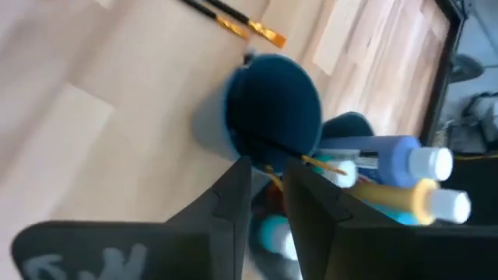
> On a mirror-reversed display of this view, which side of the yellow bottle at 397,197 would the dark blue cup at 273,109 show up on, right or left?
right
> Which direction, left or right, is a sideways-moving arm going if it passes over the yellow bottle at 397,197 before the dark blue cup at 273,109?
left
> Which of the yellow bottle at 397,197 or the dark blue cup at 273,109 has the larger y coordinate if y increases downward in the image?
the yellow bottle
